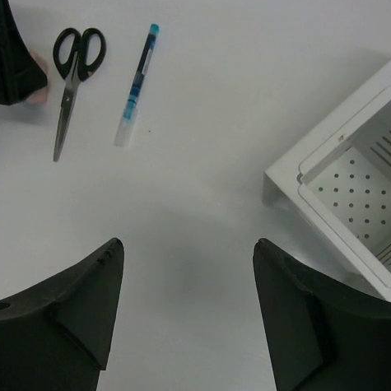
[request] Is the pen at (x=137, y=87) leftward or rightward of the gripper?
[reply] Pretty sure it's left.
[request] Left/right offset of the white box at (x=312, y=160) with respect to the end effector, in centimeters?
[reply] 6.7 cm right to line up with the white box at (x=312, y=160).
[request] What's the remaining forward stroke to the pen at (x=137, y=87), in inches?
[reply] 9.2 in forward.
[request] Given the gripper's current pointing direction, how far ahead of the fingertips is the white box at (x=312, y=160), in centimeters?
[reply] Approx. 4.8 cm.
